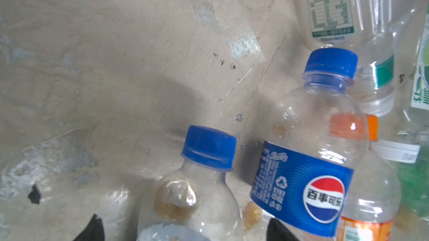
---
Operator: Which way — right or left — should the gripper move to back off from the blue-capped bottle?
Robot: left
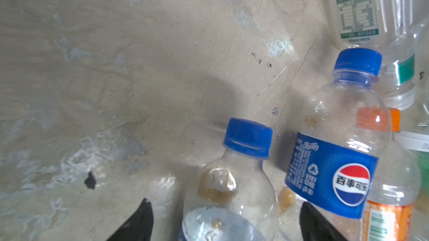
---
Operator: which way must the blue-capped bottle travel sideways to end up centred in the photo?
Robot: left
